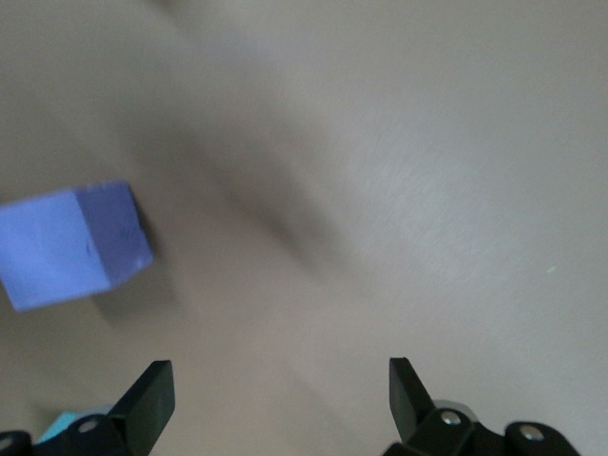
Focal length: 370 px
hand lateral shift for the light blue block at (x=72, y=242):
0.116 meters to the left.
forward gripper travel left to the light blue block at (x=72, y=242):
0.042 meters.
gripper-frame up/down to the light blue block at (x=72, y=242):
0.048 meters up.
